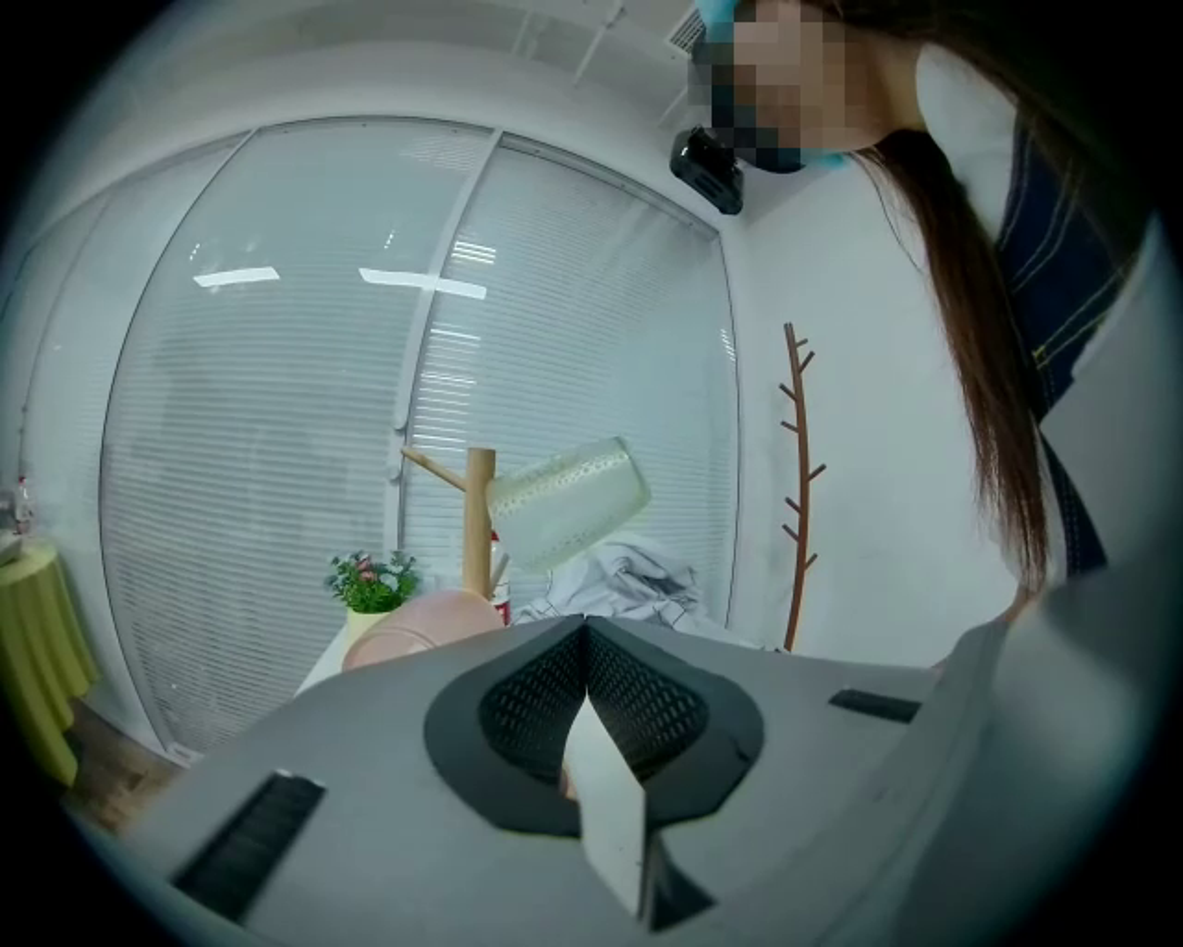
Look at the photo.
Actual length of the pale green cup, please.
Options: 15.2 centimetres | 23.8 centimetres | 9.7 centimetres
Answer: 9.7 centimetres
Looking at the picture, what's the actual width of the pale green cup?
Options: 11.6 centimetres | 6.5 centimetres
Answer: 6.5 centimetres
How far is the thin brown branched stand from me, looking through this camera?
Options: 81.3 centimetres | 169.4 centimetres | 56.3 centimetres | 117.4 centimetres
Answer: 81.3 centimetres
